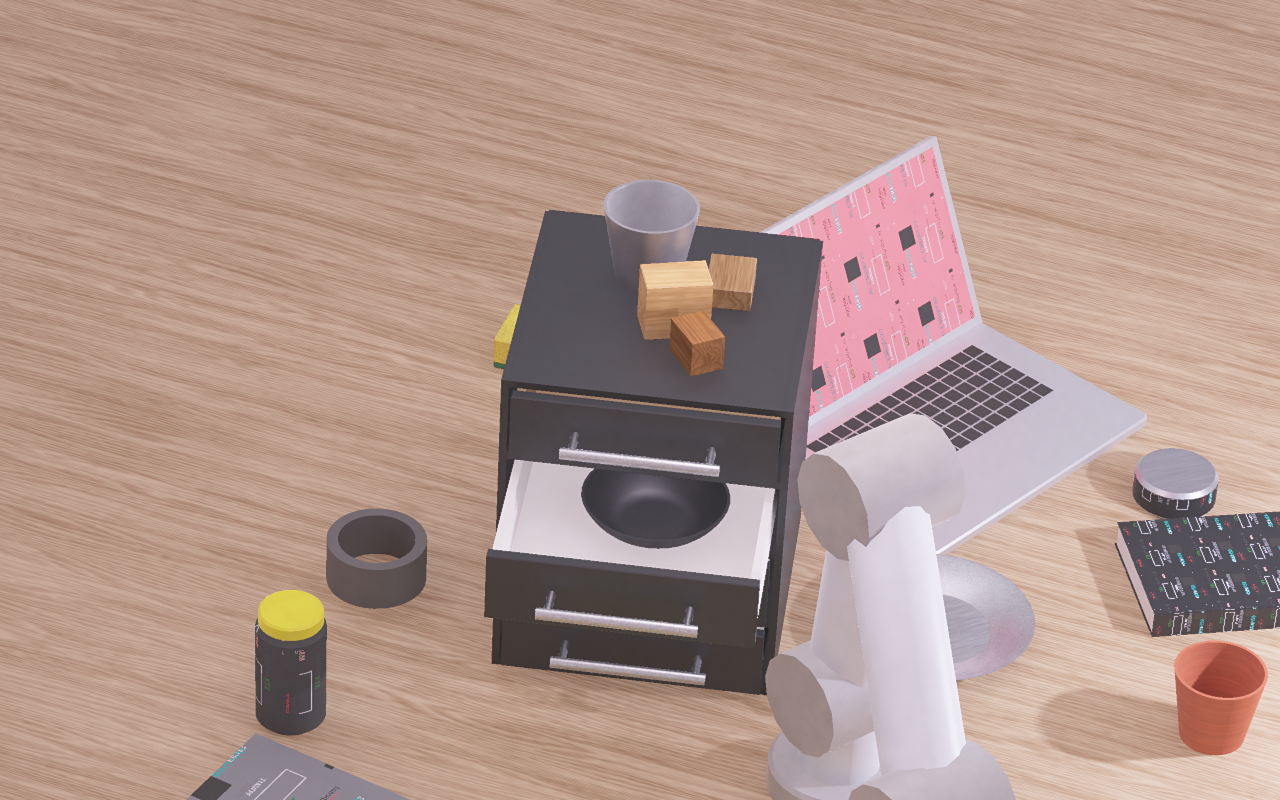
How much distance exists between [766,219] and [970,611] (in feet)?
2.33

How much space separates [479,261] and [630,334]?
0.71m

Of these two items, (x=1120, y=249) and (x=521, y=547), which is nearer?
(x=521, y=547)

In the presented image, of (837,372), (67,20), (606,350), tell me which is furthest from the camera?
(67,20)

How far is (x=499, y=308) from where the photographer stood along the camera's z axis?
5038 mm

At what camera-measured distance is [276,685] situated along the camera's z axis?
4415 mm

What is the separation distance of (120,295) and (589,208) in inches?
21.05

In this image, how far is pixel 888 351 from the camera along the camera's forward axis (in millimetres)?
4943

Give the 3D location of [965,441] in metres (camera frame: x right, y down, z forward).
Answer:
(0.334, 0.043, 4.861)

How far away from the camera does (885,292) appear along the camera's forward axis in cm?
493.4

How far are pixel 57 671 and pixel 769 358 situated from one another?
746 millimetres

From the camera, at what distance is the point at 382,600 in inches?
181.52

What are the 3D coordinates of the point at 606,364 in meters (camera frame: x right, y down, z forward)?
(-0.031, -0.033, 4.386)

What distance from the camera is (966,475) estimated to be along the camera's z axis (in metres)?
4.82

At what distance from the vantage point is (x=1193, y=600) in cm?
464.0

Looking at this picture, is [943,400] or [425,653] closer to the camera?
[425,653]

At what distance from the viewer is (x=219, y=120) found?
209.11 inches
